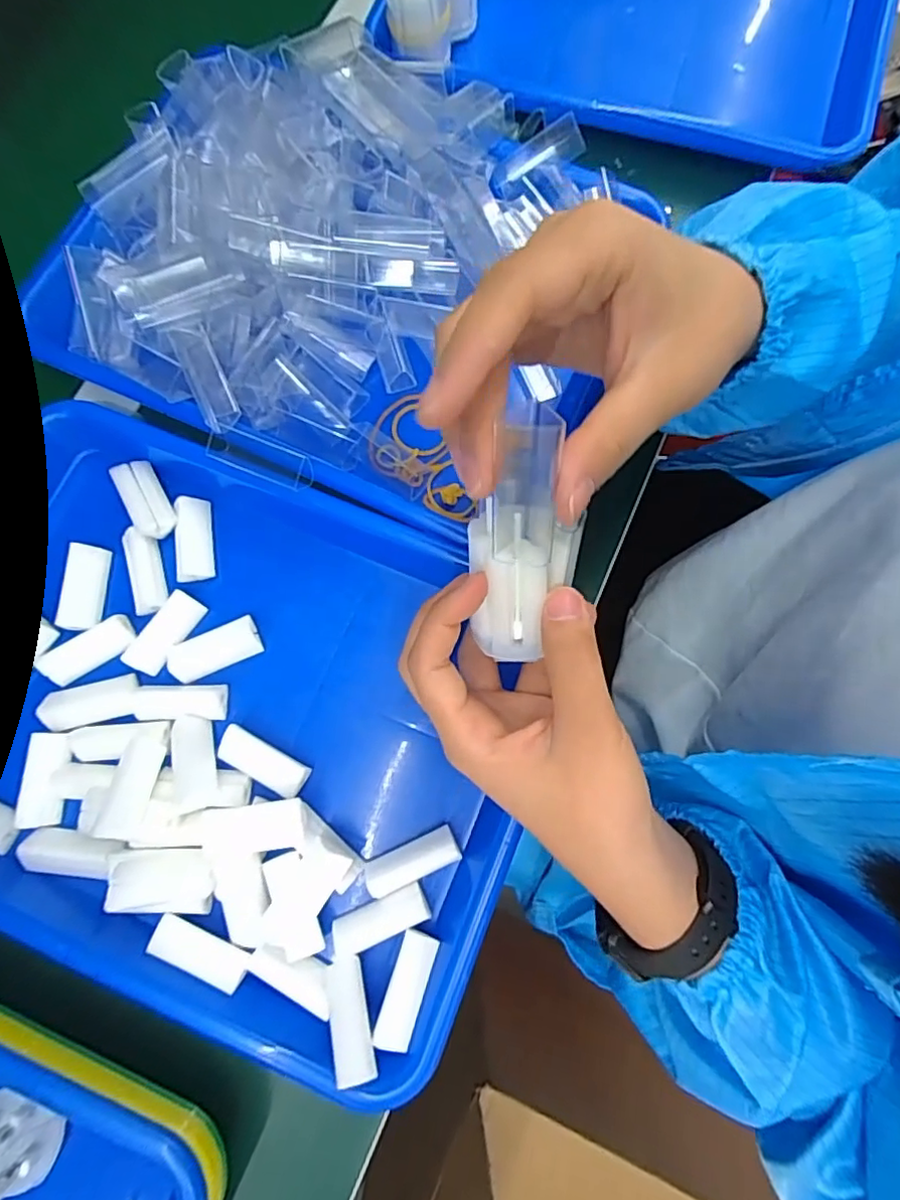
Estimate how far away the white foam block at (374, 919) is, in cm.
27.7
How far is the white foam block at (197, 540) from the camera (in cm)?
32.5
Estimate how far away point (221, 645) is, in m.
0.308
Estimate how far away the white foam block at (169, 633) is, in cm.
31.0
